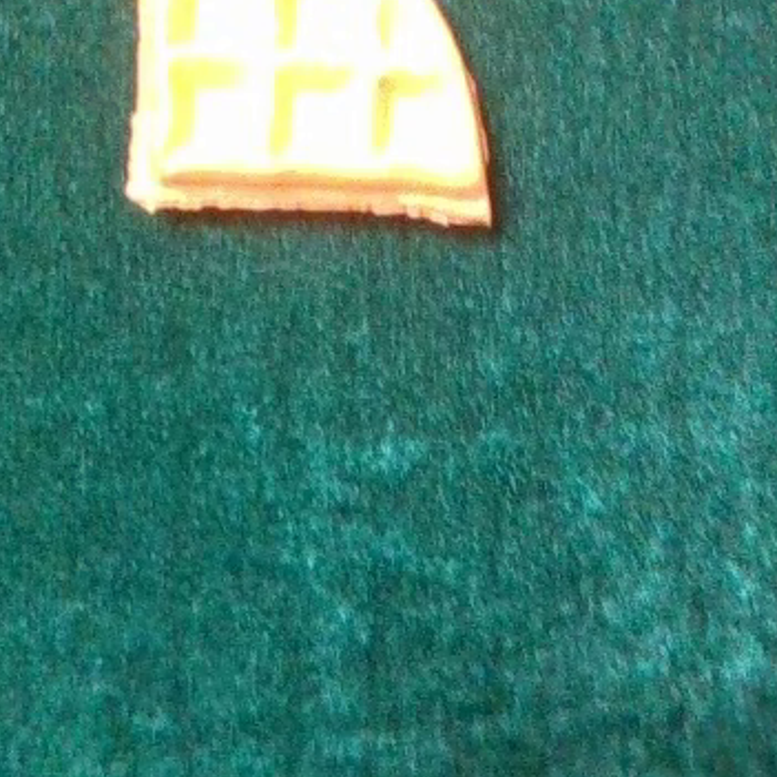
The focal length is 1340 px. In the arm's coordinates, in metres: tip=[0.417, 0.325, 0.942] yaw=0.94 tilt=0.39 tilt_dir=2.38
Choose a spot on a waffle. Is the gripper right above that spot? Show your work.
Waffle: at (302, 71)
Going straight down, the gripper lands at: (255, 505)
Gap right in the image: about 0.010 m
Gap up in the image: about 0.101 m
Image right, in the arm's axes = (cos(yaw), sin(yaw)) = (cos(0.94), sin(0.94)) = (0.590, 0.808)
Image up, in the arm's axes = (-sin(yaw), cos(yaw)) = (-0.808, 0.590)
Move = gap right * image right + gap up * image up = 0.010 * (0.590, 0.808) + 0.101 * (-0.808, 0.590) = (-0.076, 0.068) m
New position = tip + move = (0.417, 0.325) + (-0.076, 0.068) = (0.341, 0.393) m
Length of the move = sqrt((-0.076)^2 + 0.068^2) = 0.102 m
Lined up (within 0.02 m)? 0.102 >= 0.02, so no
